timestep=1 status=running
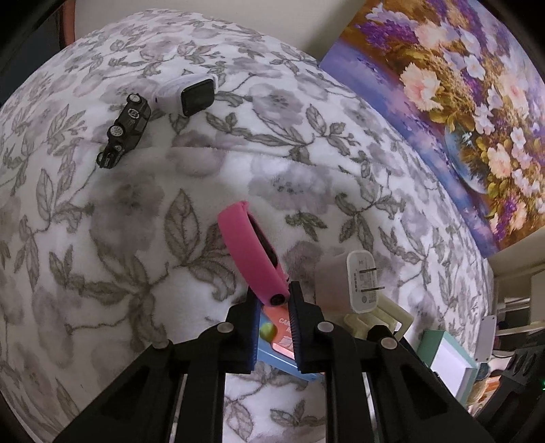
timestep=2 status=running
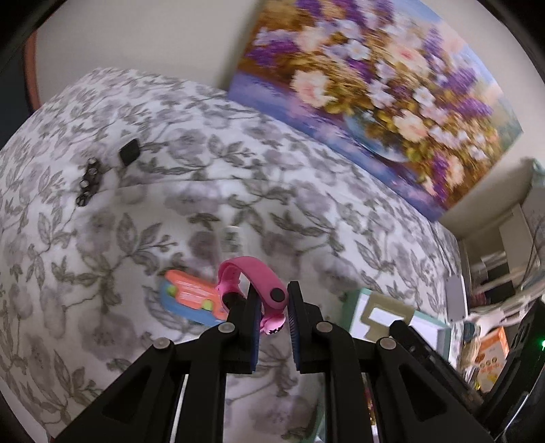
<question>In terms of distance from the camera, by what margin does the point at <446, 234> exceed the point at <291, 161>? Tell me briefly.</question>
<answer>That's about 12.7 cm.</answer>
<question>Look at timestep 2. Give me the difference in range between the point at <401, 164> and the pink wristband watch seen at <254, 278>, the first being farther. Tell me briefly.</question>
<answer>That's about 25.5 cm.</answer>
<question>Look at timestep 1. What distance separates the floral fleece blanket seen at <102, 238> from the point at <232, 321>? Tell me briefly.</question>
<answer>~11.0 cm</answer>
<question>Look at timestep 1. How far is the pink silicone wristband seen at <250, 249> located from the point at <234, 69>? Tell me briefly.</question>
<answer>Just about 23.2 cm.</answer>
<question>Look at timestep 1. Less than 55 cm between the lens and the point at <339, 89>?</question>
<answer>Yes</answer>
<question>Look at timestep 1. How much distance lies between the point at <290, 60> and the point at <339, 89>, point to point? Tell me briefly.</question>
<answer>Straight line: 8.9 cm.</answer>
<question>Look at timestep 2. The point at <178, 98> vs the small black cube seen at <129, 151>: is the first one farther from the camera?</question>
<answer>Yes</answer>
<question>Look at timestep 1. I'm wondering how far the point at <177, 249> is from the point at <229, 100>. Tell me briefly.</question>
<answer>Estimated: 15.6 cm.</answer>
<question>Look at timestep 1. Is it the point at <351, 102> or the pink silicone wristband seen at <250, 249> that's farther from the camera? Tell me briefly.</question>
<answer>My answer is the point at <351, 102>.</answer>
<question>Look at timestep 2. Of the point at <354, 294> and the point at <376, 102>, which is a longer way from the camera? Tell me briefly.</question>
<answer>The point at <376, 102> is farther.</answer>
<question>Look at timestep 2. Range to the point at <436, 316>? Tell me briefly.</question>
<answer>31.4 cm from the camera.</answer>
